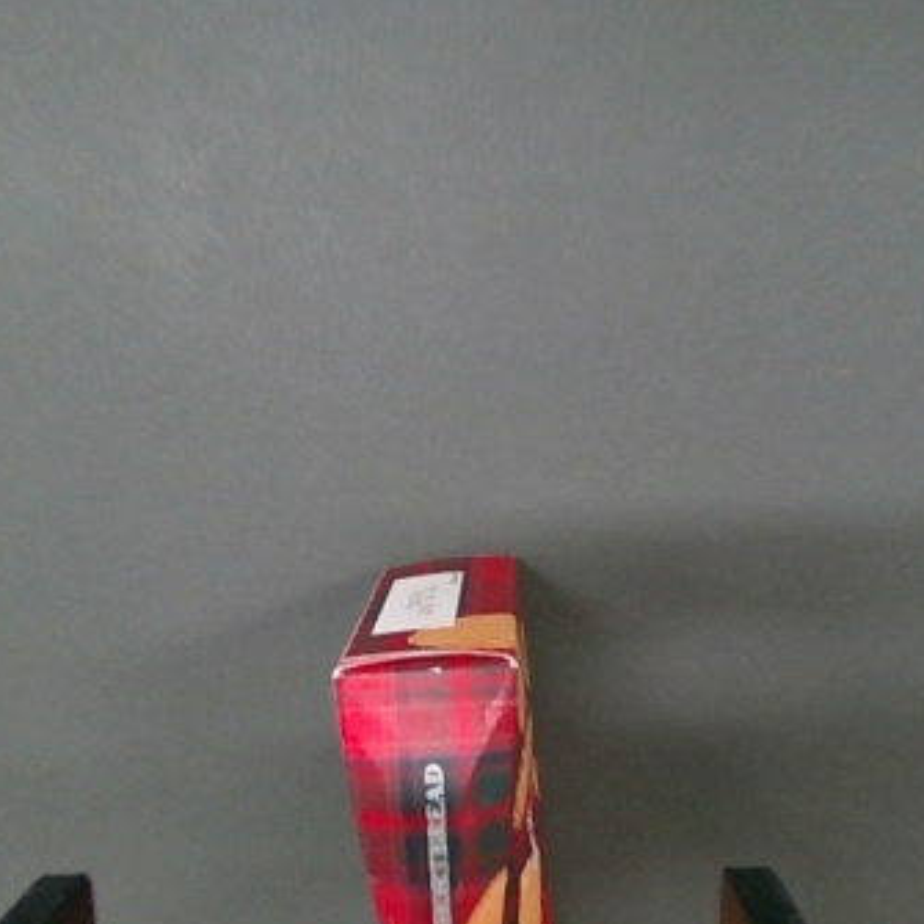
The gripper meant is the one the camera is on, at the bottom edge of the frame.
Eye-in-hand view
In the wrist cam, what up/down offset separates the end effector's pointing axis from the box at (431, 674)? Up: 1.3 centimeters
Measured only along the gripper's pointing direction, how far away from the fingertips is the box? 6.7 centimeters
